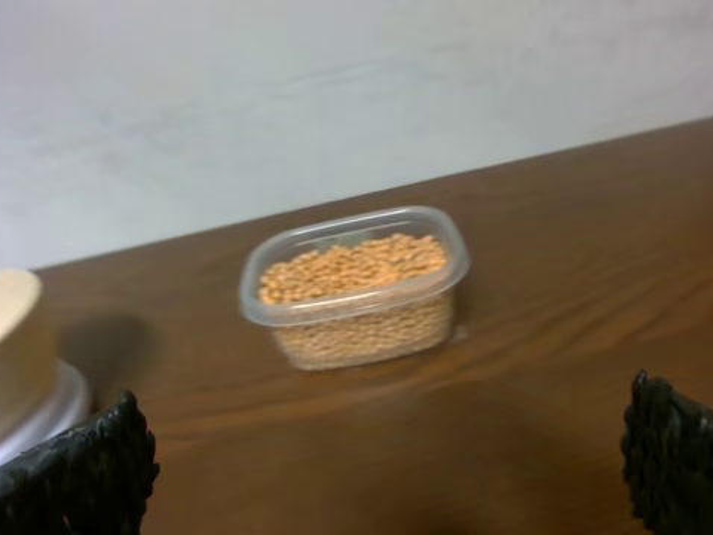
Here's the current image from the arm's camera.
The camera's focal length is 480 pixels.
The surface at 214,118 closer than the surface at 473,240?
no
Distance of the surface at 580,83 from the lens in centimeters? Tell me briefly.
It's 58.3 cm away.
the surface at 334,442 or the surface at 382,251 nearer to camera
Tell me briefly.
It's the surface at 334,442.
